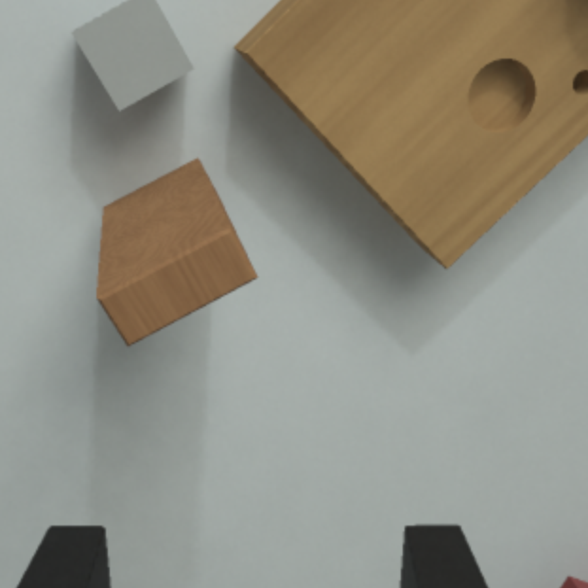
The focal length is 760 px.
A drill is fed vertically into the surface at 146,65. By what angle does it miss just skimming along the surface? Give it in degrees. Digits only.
90
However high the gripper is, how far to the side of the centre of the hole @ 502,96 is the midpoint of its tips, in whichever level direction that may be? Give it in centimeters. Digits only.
10.5
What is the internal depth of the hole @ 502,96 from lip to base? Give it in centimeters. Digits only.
0.6
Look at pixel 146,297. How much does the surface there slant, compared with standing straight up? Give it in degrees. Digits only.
90
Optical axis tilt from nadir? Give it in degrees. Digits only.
25
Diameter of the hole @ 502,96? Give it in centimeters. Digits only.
2.2
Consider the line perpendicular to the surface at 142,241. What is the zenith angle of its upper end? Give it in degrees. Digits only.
90
